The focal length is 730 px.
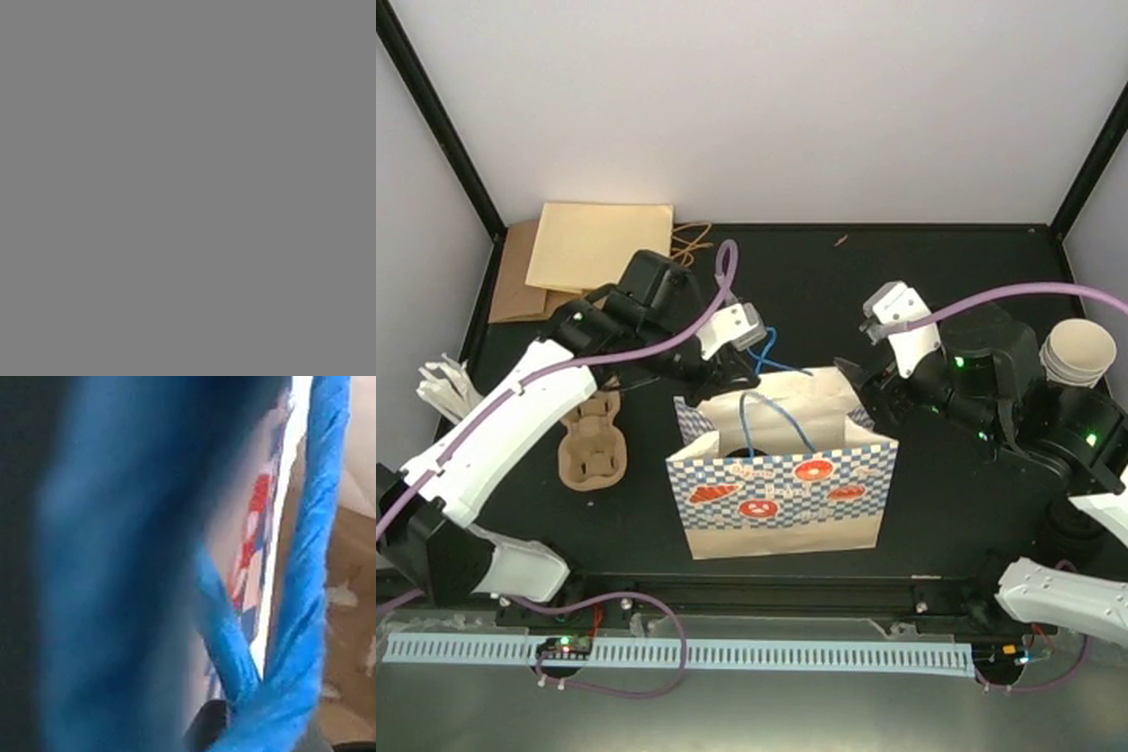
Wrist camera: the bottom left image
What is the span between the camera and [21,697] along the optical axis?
0.343m

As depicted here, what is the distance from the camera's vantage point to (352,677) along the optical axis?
363mm

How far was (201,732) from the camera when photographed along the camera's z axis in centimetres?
8.3

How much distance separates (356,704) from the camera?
0.358m

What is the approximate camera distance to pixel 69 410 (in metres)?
0.386

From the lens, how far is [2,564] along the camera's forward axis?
1.178 feet

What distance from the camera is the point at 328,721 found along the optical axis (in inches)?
13.76

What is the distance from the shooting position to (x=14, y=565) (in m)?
0.359
